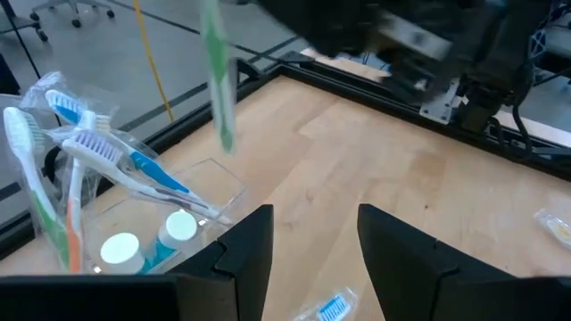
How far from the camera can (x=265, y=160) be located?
39.9 cm

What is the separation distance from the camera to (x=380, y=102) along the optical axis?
51.9 cm

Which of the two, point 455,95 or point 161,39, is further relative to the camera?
point 161,39

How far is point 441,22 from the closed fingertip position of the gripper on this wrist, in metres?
0.107

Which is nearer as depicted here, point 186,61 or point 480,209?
point 480,209

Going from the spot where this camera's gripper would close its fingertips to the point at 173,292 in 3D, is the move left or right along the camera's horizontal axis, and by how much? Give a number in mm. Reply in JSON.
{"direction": "left", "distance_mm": 24}

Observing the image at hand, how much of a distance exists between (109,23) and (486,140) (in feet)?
10.919

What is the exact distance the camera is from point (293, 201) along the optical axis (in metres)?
0.349

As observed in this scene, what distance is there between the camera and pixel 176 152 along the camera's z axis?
38.9 centimetres

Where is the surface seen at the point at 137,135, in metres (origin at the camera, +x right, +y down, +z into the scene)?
(-0.863, -0.163, 1.653)

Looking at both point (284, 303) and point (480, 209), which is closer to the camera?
point (284, 303)

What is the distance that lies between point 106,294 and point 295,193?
1.068ft

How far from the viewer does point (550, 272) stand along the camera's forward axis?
31.3cm

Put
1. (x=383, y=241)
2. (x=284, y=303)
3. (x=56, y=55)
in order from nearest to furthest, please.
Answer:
(x=383, y=241) < (x=284, y=303) < (x=56, y=55)

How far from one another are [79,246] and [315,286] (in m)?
0.195

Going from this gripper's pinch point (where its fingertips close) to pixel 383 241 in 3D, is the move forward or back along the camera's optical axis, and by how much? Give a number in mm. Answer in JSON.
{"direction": "back", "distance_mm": 26}

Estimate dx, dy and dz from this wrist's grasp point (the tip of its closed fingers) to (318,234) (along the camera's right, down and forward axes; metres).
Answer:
(0.023, 0.060, 0.209)

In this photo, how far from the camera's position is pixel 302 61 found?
1.967 feet

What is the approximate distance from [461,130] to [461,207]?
0.168 metres

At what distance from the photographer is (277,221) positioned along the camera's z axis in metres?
0.326

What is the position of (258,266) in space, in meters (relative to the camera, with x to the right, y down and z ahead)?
(-0.008, 0.028, 0.078)

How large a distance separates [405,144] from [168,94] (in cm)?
189.9

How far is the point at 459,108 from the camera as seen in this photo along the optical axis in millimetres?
490

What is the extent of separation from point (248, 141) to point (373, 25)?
0.960 ft

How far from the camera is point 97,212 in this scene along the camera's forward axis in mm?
308

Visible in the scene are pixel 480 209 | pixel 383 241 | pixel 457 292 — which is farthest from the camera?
pixel 480 209

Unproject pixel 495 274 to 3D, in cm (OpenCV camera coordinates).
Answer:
(4.2, 2.2, 5.8)
